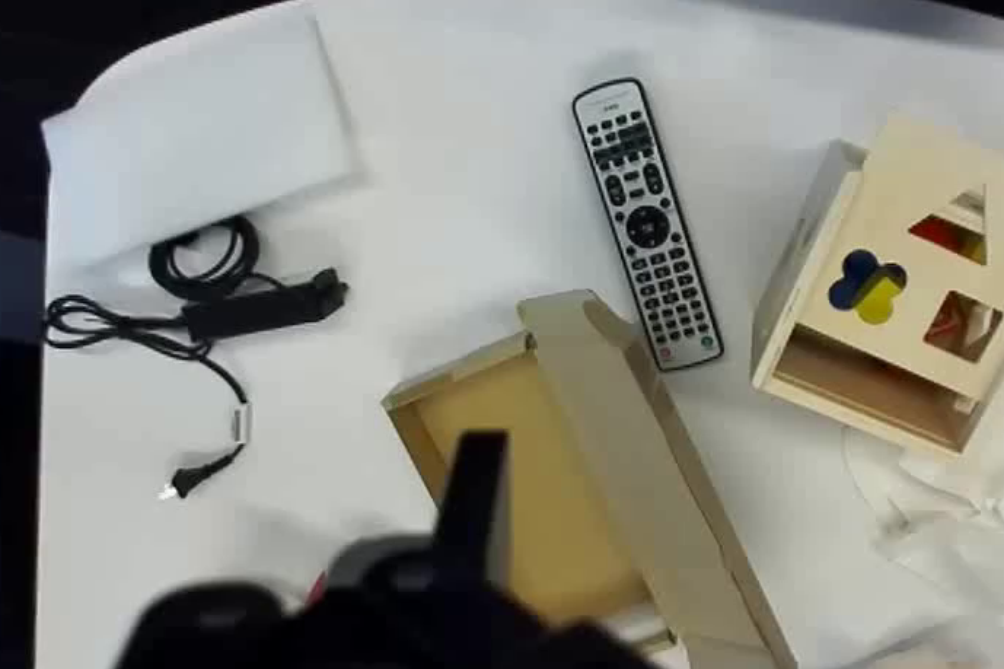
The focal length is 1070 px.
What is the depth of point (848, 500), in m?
0.799
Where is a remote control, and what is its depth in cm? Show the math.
Pixel: (614, 115)
Edges: (602, 85), (695, 363)
Size in pixels = sqrt((695 - 602)^2 + (363 - 85)^2) = 293 px
Real size: about 20.6 cm
Depth = focal length * real size / size in pixels = 1070 * 20.6 / 293 = 75.2 cm
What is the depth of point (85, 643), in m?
0.937
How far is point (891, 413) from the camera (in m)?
0.658
